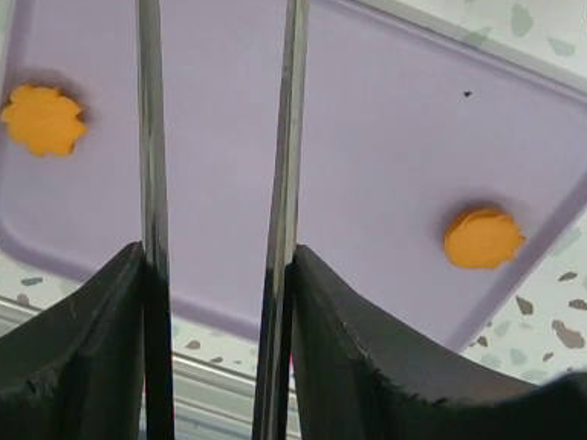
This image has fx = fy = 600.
Prompt: Where would you grab the yellow-orange cookie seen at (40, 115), its right or left side, to pull it in toward the middle of the image?
Response: Right.

Prompt: A hand reaching in from which edge of the photo is less likely to knock the yellow-orange cookie, right or left?
Response: Right.

